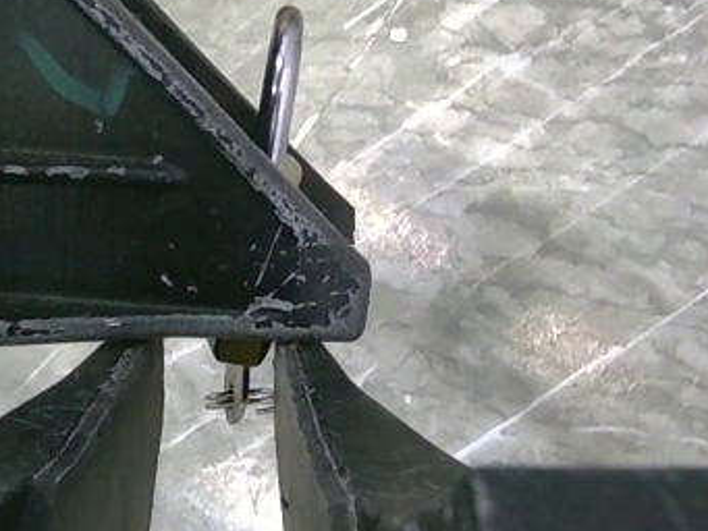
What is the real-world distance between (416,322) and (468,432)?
3.9 centimetres

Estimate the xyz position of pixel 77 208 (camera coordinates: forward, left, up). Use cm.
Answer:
(11.5, 4.0, 0.8)

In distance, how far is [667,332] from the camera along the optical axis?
0.25 metres

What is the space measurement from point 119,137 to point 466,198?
0.18 m

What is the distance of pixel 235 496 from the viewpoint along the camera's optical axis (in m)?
0.28

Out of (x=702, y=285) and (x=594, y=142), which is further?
(x=594, y=142)

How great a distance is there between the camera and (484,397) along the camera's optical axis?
25.9cm

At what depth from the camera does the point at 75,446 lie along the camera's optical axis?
3.28 inches

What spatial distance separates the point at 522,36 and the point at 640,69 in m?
0.04

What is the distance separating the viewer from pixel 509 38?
29.4 centimetres

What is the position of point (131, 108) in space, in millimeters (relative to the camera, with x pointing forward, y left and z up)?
(113, 32, 22)

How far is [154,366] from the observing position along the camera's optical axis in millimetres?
133

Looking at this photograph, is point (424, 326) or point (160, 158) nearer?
point (160, 158)

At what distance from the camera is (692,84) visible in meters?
0.27

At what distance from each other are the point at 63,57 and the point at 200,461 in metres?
0.20

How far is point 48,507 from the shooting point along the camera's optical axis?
0.07 metres

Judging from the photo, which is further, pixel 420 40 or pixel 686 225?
pixel 420 40
